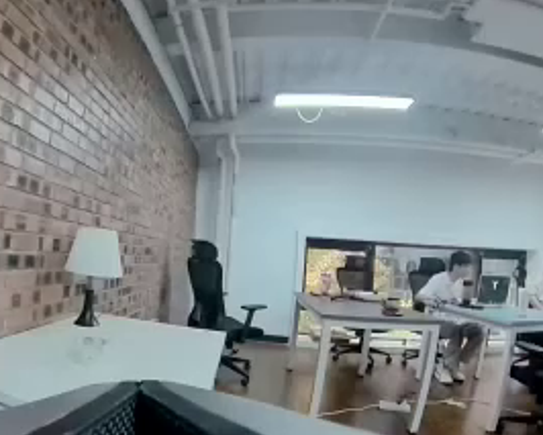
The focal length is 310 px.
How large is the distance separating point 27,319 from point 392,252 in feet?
13.03

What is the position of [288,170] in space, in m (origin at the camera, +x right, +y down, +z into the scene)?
(0.218, -0.565, 3.912)

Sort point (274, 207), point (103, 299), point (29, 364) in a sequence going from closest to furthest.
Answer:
1. point (29, 364)
2. point (103, 299)
3. point (274, 207)

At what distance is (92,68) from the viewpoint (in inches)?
41.85

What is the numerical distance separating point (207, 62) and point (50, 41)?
1.57 meters

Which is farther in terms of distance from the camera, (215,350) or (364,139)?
(364,139)

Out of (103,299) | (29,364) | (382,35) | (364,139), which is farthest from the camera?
(364,139)

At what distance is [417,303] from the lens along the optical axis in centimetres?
324.9

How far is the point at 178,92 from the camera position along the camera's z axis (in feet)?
8.64

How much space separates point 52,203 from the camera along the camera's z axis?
0.82 metres

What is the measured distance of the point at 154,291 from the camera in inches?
82.61

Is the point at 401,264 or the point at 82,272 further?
the point at 401,264

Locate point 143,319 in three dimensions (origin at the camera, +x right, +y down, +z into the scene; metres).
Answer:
(-0.814, 0.696, 1.875)

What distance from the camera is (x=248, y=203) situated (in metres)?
3.81

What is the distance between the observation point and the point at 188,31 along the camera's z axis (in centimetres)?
205.5

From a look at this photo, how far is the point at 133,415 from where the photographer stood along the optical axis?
0.08 meters

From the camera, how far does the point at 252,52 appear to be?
108.51 inches

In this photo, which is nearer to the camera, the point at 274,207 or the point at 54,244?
the point at 54,244

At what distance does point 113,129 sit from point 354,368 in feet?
10.32

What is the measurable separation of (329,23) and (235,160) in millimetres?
1850

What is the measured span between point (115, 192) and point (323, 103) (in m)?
1.95

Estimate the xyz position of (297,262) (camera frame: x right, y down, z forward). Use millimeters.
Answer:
(309, 525, 3811)

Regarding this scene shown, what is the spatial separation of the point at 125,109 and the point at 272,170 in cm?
255.5
